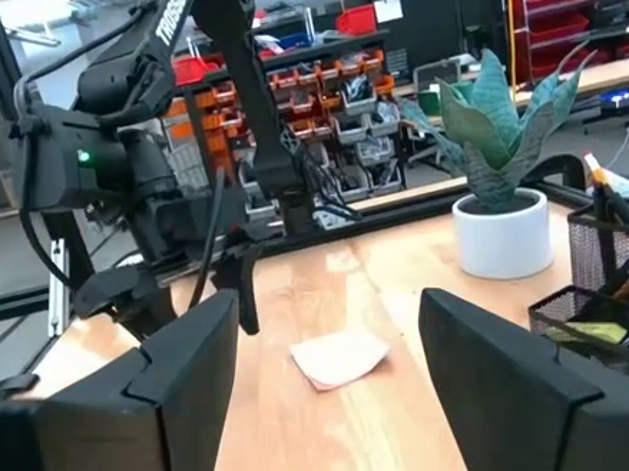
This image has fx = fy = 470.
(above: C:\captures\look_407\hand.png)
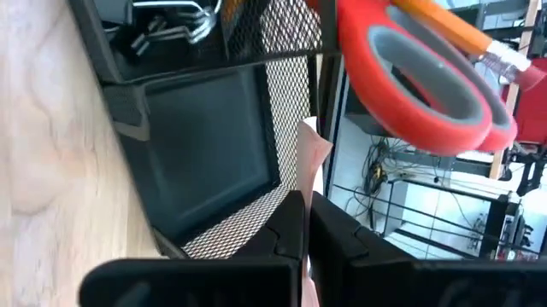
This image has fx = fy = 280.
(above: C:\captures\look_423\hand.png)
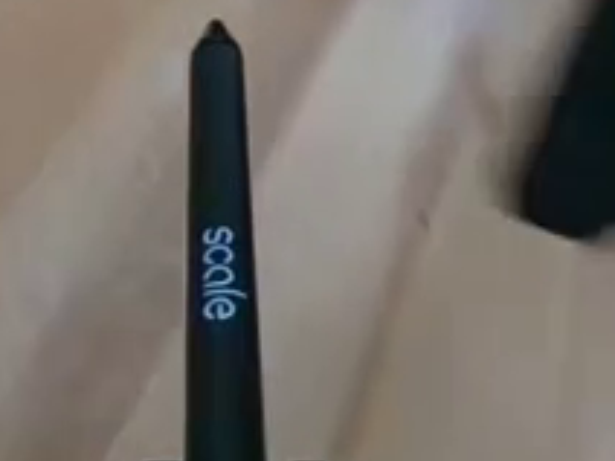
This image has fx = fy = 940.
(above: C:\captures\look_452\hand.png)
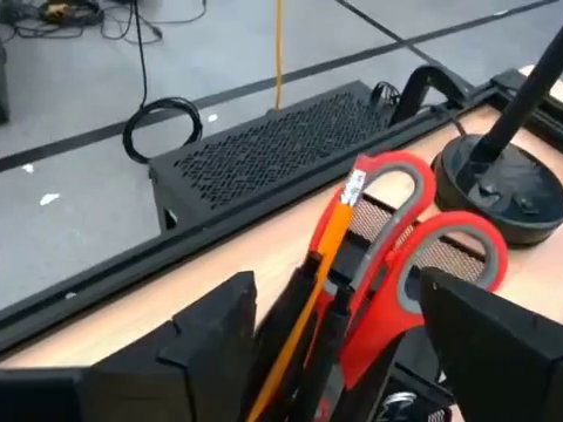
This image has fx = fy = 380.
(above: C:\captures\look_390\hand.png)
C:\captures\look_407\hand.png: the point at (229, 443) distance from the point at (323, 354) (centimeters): 12
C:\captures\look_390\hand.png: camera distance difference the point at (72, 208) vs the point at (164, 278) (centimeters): 103
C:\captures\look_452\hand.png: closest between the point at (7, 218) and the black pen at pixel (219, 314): black pen at pixel (219, 314)
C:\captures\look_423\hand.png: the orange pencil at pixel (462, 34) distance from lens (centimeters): 10
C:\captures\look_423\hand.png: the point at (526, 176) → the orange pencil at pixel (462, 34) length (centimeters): 253
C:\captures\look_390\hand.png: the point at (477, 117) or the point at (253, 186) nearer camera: point at (477, 117)
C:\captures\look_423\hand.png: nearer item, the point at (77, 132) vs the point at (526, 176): point at (77, 132)
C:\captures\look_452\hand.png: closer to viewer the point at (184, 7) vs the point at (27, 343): point at (27, 343)
